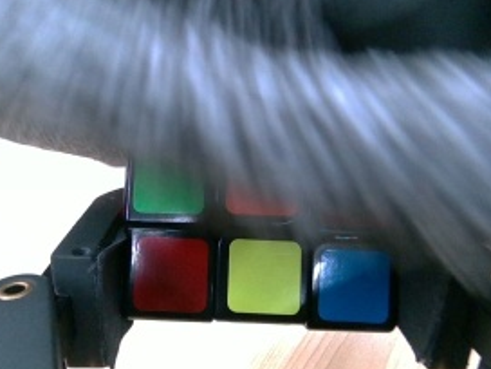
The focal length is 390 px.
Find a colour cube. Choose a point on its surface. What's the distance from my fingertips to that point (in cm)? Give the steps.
Where the fingertips would meet: pixel (245, 214), depth ≈ 11.2 cm
Colour cube: pixel (262, 263), depth ≈ 8.2 cm
Forward = object depth − fingertip depth = 8.2 − 11.2 = -3.0 cm
Right of the fingertips ≈ 0.1 cm
Down from the fingertips ≈ 1.0 cm
Total distance = √(forward² + right² + down²) = √((-3.0)² + 0.1² + 1.0²) = 3.2 cm
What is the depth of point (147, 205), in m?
0.083
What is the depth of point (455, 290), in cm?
6.9
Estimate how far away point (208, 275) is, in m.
0.083
